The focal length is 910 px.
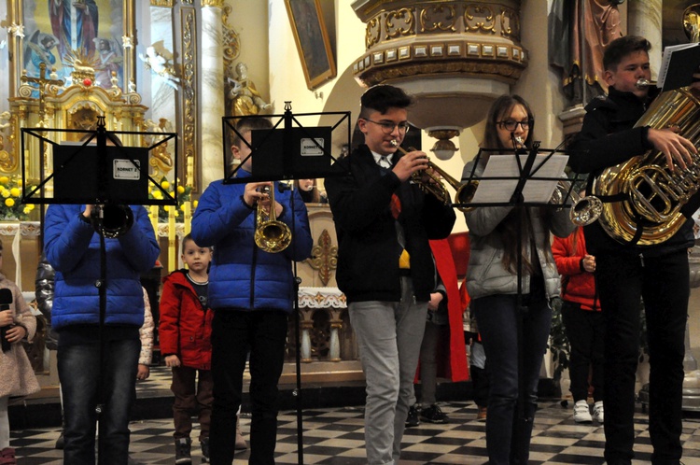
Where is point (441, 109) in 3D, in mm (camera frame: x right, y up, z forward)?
(804, 1084, 8008)

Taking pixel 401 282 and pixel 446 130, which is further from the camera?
pixel 446 130

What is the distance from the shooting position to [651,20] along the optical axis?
25.9 ft

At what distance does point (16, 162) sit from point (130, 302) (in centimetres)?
1027

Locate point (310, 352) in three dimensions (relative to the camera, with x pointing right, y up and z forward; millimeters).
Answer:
(-331, -999, 7555)

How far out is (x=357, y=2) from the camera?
8422 millimetres

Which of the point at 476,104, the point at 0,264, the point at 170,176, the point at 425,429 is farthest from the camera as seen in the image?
the point at 170,176

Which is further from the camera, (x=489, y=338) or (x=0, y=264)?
(x=0, y=264)

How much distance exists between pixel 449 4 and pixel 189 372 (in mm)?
4059

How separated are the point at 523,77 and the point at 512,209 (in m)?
4.30

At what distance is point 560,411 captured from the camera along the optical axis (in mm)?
6949

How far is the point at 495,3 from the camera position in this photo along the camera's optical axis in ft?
25.7

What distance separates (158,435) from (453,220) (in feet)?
10.1

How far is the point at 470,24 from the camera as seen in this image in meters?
7.70

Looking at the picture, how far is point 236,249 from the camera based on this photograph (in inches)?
160

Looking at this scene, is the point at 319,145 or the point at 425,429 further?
the point at 425,429

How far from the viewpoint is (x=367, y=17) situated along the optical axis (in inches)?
329

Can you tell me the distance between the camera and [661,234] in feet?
12.2

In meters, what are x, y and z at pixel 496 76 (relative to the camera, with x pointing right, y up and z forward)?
(1.28, 1.37, 7.93)

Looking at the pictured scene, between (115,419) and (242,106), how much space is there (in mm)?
11127

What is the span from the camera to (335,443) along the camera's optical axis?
221 inches

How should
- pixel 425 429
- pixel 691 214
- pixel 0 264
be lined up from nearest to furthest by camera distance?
pixel 691 214, pixel 0 264, pixel 425 429

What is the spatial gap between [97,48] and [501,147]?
11.4m
